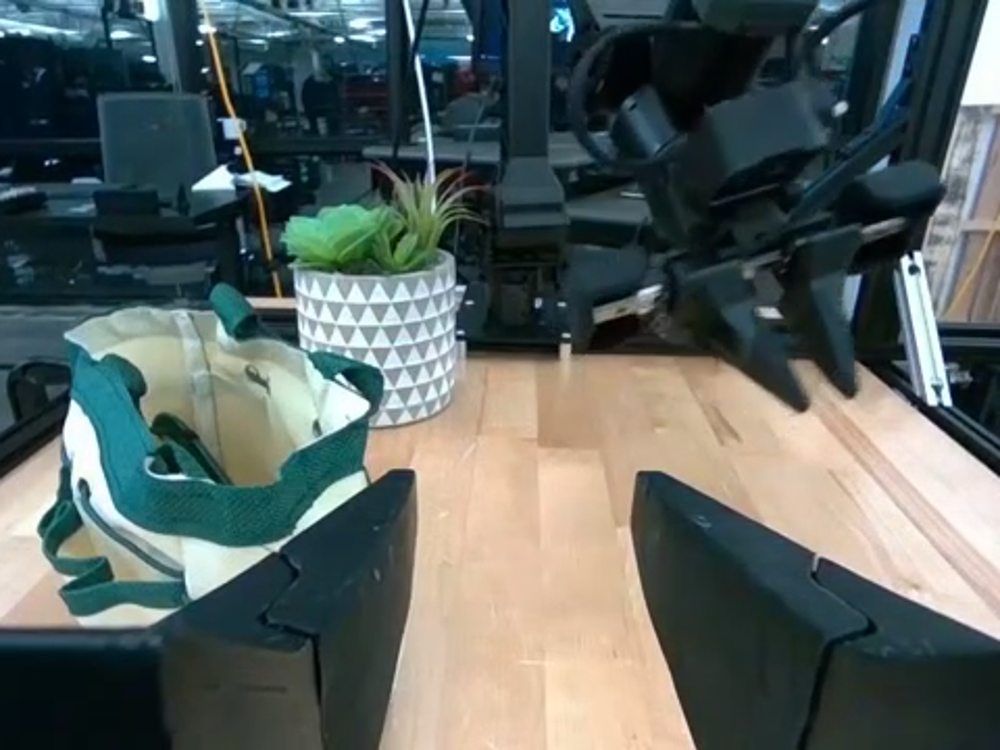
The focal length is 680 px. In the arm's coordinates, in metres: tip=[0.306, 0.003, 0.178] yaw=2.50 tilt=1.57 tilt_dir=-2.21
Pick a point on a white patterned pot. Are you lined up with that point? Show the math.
White patterned pot: at (378, 319)
Going straight down, the gripper lands: below the picture
Gap right in the picture ≈ -0.075 m
Gap up in the picture ≈ 0.406 m
Picture right, in the arm's axes = (cos(yaw), sin(yaw)) = (cos(2.50), sin(2.50)) = (-0.801, 0.598)
Picture up, in the arm's axes = (-sin(yaw), cos(yaw)) = (-0.598, -0.801)
Move = gap right × picture right + gap up × picture up = -0.075 × (-0.801, 0.598) + 0.406 × (-0.598, -0.801) = (-0.183, -0.370) m
New position = tip + move = (0.306, 0.003) + (-0.183, -0.370) = (0.123, -0.367) m
Distance to move = √((-0.183)² + (-0.370)²) = 0.413 m
Lined up (within 0.02 m)? 0.413 ≥ 0.02, so no
